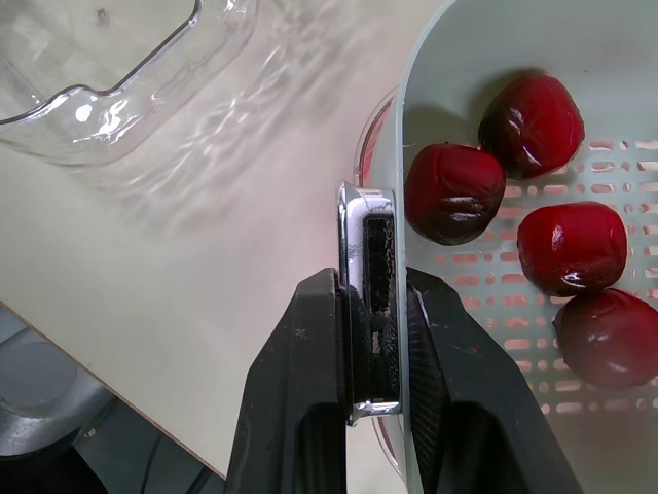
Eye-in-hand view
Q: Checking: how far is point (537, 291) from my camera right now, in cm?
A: Depth: 14.6 cm.
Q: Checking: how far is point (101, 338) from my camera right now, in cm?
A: Depth: 19.2 cm.
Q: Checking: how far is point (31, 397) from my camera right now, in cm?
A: Depth: 30.7 cm.
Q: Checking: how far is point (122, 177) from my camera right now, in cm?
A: Depth: 19.9 cm.
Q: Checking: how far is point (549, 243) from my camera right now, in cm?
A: Depth: 13.0 cm.
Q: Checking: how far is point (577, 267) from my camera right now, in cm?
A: Depth: 12.9 cm.
